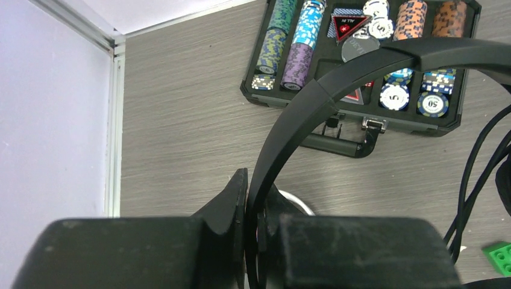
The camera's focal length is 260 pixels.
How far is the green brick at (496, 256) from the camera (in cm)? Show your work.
True span ≈ 3.5 cm
Opposite edges: (496, 244), (496, 271)
Span in the image = 271 - 244 = 27 px
Distance from the camera = focal length · true span / span in the image = 260 · 3.5 / 27 = 33.7 cm
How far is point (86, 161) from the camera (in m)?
0.571
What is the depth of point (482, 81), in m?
0.404
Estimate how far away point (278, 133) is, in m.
0.088
